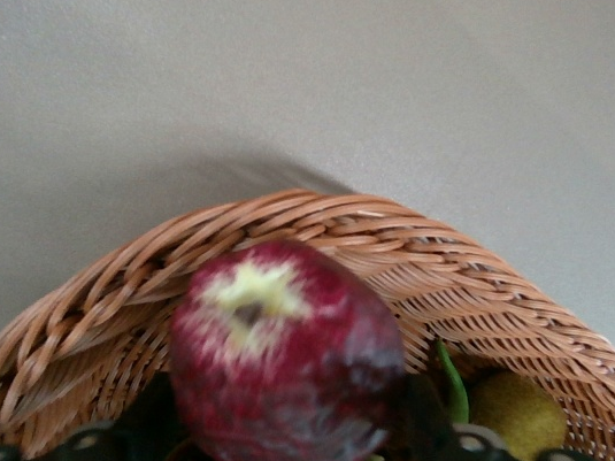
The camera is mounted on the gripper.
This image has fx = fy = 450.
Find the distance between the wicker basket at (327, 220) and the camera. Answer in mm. Somewhere near 137 mm.
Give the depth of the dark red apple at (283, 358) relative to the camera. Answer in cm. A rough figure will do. Around 12 cm.
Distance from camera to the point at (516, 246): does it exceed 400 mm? no
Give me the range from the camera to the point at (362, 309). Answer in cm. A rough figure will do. It's about 13 cm away.
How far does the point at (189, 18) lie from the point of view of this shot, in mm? Approximately 174 mm.
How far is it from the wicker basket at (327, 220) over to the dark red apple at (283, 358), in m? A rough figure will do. Best guess: 0.04 m.
